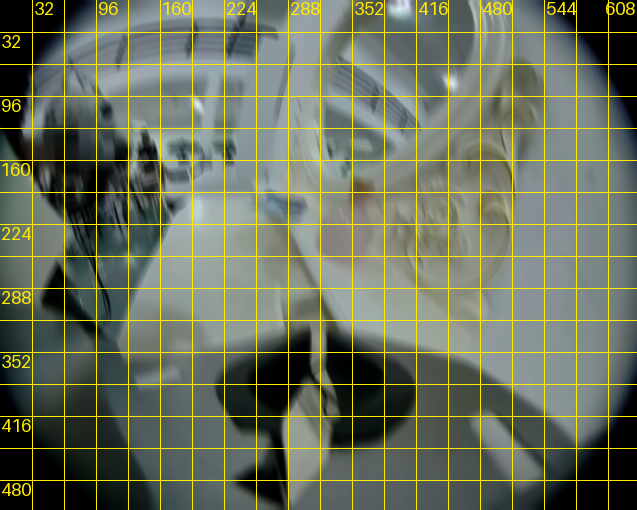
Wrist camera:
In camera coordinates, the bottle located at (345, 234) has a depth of 19 cm.
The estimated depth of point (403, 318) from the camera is 14 cm.
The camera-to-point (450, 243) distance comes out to 14 cm.
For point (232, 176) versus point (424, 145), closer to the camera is point (424, 145).
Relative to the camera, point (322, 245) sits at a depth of 21 cm.
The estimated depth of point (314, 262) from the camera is 19 cm.
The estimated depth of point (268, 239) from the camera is 38 cm.
